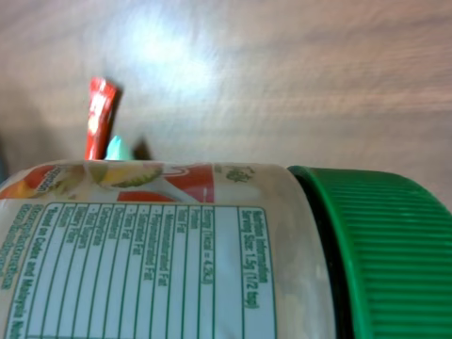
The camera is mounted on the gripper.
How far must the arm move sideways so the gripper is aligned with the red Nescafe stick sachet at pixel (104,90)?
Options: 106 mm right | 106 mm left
106 mm left
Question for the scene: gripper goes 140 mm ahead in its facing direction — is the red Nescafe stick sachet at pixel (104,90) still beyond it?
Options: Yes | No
Yes
